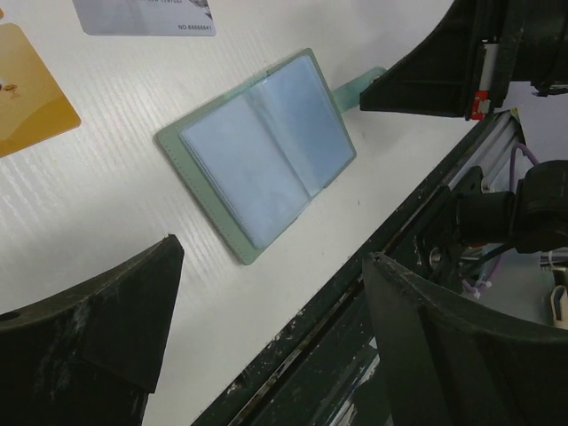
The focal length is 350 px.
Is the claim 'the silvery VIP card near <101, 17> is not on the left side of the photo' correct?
no
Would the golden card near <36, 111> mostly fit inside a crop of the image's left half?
yes
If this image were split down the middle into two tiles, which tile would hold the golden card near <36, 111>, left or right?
left
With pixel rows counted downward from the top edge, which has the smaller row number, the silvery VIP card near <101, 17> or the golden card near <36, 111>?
the silvery VIP card
